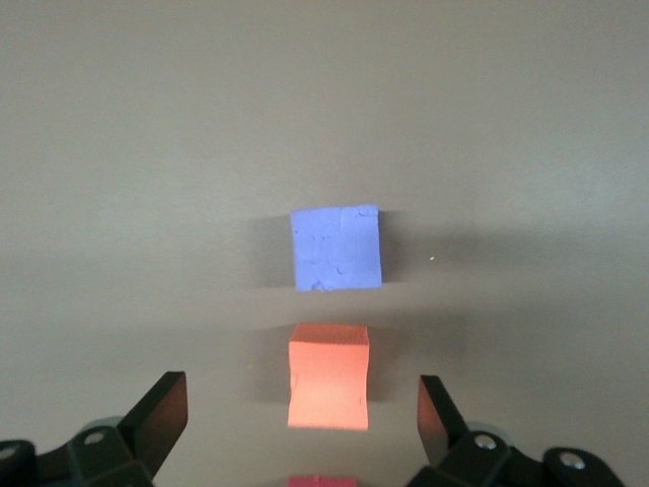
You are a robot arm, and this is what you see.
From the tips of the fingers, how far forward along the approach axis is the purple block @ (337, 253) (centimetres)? 11.6cm
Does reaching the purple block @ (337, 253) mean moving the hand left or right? Right
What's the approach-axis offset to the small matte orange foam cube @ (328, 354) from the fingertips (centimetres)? 11.8cm
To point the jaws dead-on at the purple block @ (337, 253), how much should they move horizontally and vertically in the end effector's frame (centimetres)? Right: 1.7cm, then up: 4.9cm
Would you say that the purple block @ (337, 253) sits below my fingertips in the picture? No
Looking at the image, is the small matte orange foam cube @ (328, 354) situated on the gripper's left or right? Right
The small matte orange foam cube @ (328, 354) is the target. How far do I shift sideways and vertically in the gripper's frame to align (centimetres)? Right: 1.0cm, then down: 2.5cm
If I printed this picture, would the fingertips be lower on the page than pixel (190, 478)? No
